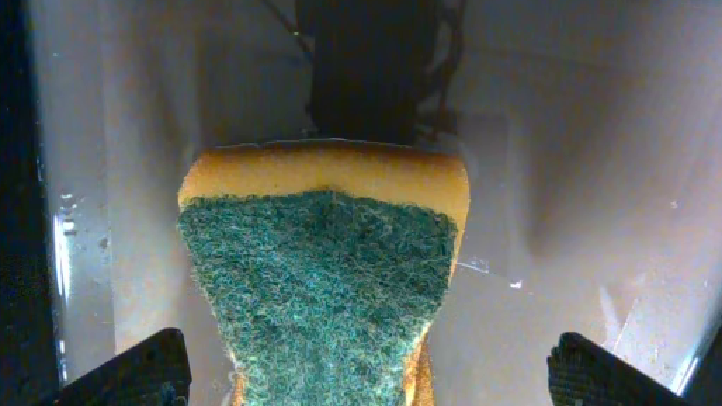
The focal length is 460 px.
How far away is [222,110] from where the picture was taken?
0.100 m

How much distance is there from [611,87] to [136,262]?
118 mm

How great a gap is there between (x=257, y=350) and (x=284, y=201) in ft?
0.097

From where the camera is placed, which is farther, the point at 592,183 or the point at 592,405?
the point at 592,183

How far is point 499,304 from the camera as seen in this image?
0.388 feet

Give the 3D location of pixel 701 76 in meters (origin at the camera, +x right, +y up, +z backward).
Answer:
(0.074, 0.028, -0.096)

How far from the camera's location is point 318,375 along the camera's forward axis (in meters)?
0.088

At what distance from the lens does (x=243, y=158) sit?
84 millimetres

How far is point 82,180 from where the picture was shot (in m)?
0.106

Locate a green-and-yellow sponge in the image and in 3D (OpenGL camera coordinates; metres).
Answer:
[318, 277], at (-0.008, -0.013, -0.081)

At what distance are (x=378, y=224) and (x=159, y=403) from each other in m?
0.053

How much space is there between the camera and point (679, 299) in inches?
4.63

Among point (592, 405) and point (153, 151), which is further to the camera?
point (153, 151)

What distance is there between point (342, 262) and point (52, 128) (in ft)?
0.240

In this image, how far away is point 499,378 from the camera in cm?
12.8

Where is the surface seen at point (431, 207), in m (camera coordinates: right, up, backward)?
(0.012, -0.001, -0.078)

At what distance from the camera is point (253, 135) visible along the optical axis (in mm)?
102

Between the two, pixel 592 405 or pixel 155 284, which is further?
pixel 155 284
